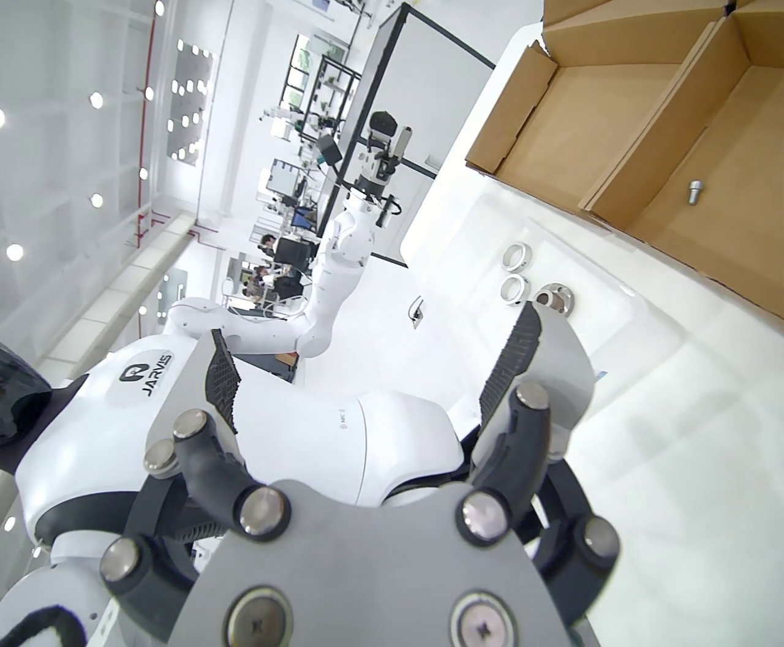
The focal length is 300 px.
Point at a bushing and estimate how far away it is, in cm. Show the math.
Location: (554, 298)
Opposite edges: (541, 288), (574, 306)
Size in the image = sqrt((574 - 541)**2 + (306 - 288)**2) = 38 px
True size ~ 4.4 cm
Depth = focal length * true size / size in the image = 300 * 4.4 / 38 = 34.7 cm
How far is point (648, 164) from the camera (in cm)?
27.8
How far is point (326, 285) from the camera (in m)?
0.68
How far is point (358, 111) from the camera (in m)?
0.93
